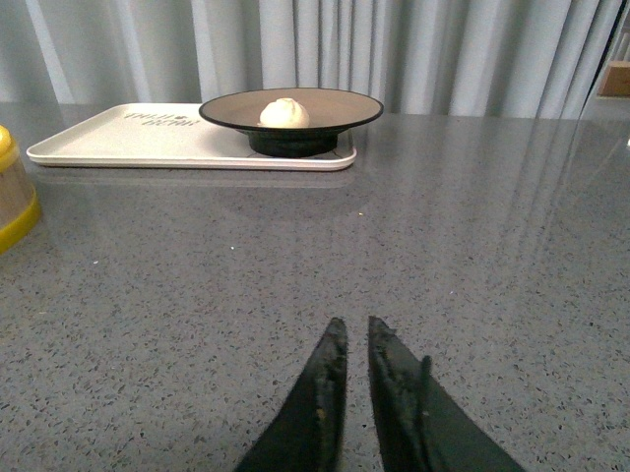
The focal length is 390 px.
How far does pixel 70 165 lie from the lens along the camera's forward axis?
1.440 ft

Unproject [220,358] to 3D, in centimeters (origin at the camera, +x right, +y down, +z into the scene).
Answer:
(-5.0, 6.2, 20.5)

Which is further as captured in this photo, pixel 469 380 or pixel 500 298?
pixel 500 298

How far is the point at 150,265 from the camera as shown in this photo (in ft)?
0.909

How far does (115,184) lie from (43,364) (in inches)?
9.68

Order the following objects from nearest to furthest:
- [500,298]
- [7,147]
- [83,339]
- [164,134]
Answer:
[83,339], [500,298], [7,147], [164,134]

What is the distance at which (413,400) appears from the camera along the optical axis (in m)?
0.069

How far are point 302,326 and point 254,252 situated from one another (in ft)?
0.287

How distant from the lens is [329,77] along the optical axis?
2.214 ft

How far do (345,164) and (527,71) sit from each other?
412mm

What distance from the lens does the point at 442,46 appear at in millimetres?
635

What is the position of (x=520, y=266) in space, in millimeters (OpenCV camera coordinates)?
(147, 19, 281)

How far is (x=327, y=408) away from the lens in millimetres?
72

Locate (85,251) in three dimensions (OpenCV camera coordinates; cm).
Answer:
(-17.3, 0.8, 29.3)

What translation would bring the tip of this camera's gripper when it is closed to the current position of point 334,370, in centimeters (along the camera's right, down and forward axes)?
(-0.4, 0.4, -2.1)

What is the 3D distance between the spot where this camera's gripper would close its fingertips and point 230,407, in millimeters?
107

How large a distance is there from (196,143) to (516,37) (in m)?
0.526

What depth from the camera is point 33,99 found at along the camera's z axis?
73.9 cm

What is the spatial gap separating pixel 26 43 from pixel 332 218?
2.334 feet

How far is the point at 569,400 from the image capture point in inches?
7.28

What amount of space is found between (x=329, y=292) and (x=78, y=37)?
0.713m

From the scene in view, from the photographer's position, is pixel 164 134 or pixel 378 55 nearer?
pixel 164 134

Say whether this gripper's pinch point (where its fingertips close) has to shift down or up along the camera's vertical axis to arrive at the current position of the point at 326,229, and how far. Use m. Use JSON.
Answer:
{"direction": "up", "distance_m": 0.032}

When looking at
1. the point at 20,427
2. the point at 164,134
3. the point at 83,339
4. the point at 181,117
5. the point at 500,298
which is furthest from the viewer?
the point at 181,117

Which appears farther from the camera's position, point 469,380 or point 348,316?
point 348,316

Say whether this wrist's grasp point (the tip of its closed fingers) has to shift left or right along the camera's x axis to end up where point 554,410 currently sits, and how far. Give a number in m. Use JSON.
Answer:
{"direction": "right", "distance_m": 0.103}

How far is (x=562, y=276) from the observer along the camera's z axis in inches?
10.68
